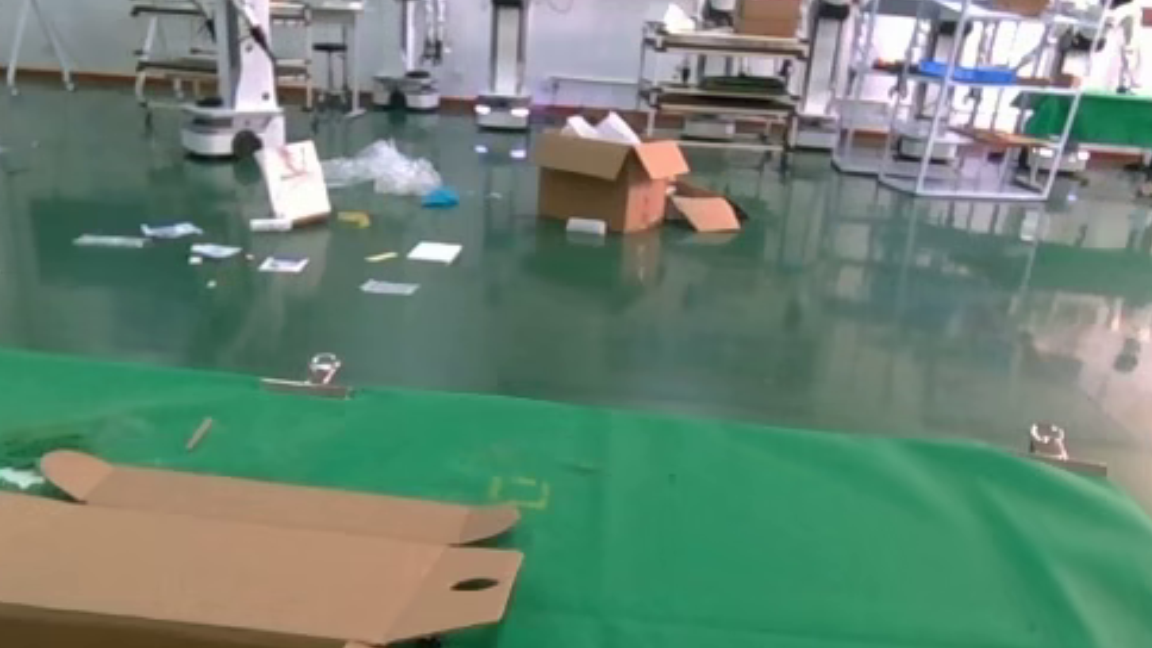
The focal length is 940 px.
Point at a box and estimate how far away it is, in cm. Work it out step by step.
Position in the image: (612, 184)
Opposite edges: (541, 180), (665, 188)
Span in the image = √((665 − 541)² + (188 − 180)²) = 124 px
Actual span ≈ 54.2 cm
Depth = focal length × actual span / span in the image = 940 × 54.2 / 124 = 410.9 cm
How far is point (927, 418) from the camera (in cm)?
266.0
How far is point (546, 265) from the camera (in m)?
3.67
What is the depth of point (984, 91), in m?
5.07
